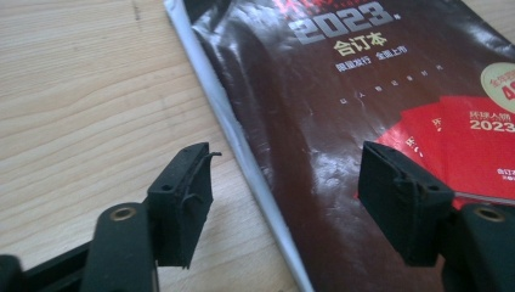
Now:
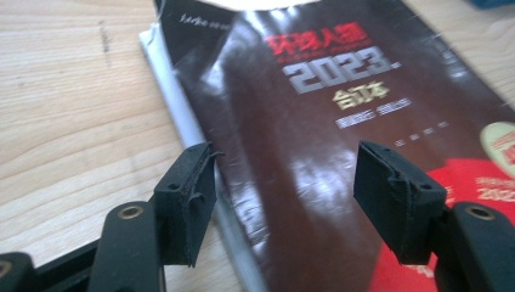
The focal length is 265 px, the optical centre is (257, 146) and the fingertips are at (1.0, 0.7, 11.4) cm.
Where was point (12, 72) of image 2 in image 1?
[68, 39]
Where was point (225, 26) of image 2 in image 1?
out of view
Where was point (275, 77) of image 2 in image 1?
[280, 31]
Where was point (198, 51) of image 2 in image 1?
[213, 12]
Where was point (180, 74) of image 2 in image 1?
[198, 34]
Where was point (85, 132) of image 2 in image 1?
[125, 81]
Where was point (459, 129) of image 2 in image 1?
[457, 70]
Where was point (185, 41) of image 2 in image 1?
[201, 3]
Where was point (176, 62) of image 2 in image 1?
[196, 23]
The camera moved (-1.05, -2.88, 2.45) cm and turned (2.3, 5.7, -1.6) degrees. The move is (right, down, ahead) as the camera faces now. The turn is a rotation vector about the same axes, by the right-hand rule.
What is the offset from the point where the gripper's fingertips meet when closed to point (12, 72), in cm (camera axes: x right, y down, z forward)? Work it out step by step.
In image 1: (68, 39)
Lens distortion: small
Corrected for the turn = (68, 39) rotated by (-2.3, -5.7, 1.6) degrees = (32, 37)
Parallax in y = 37 − 72 = -35 px
Pixels from centre = 37 − 146 = -109 px
Depth = (focal length × move down − pixels from centre × move ahead) / parallax = (265 × (-2.88) − (-109) × 2.45) / (-35) = (-763.2 − (-267.05)) / (-35) = -496.15 / (-35) = 14.2 cm
Right of the camera ≈ -13.3 cm
Down from the camera ≈ -4.0 cm
From the fingertips = (right, down, depth) − fingertips = (-13.3, -4.0, 14.2) − (1.0, 0.7, 11.4) = (-14.3, -4.7, 2.8) cm
Between the fingers? no
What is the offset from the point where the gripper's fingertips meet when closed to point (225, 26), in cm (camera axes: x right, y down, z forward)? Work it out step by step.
In image 1: out of view, so can't triangulate
Depth ≈ 17.1 cm
Right of the camera = (x − centre x) × depth / focal length = (225 − 257) × 17.1 / 265 = -2.1 cm
Down from the camera = (y − centre y) × depth / focal length = (26 − 146) × 17.1 / 265 = -7.7 cm
From the fingertips = (right, down, depth) − fingertips = (-2.1, -7.7, 17.1) − (1.0, 0.7, 11.4) = (-3.1, -8.4, 5.7) cm
Between the fingers? no
